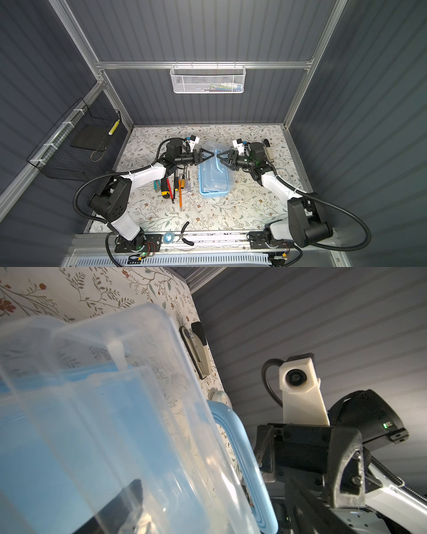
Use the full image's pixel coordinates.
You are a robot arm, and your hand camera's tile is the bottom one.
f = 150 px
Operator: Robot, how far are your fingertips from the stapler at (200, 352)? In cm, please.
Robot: 40.7 centimetres
